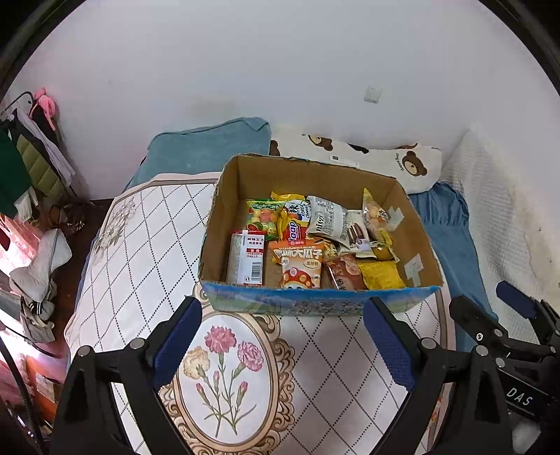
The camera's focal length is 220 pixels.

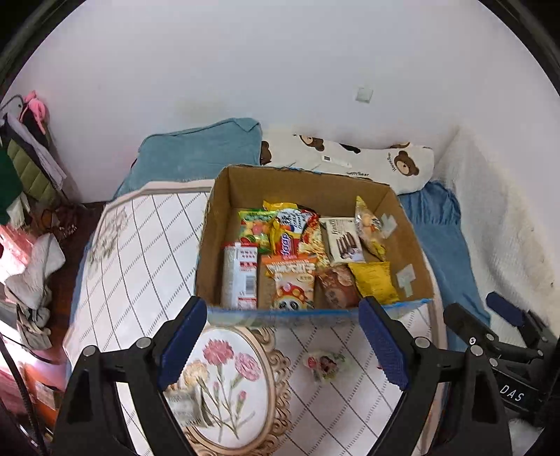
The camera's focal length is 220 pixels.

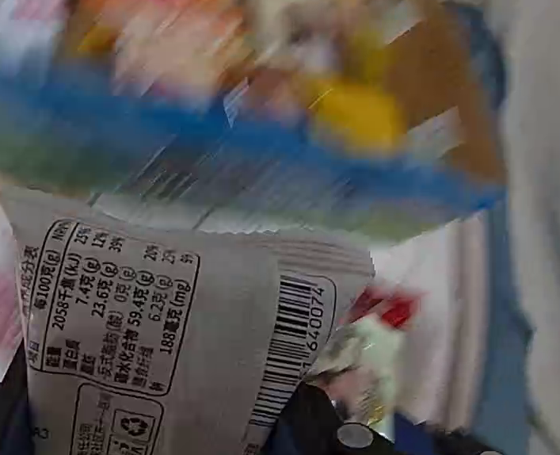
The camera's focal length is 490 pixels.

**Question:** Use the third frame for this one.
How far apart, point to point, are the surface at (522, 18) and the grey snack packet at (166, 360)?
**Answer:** 139.9 centimetres

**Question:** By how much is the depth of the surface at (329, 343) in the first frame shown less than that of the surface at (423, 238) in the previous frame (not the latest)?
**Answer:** 58.6 centimetres

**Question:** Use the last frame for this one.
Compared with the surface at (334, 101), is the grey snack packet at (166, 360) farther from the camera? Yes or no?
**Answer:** no

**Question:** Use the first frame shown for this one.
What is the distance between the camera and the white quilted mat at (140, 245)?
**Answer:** 32.1 centimetres

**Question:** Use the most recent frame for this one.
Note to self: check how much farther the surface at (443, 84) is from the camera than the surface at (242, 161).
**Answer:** 13.7 centimetres

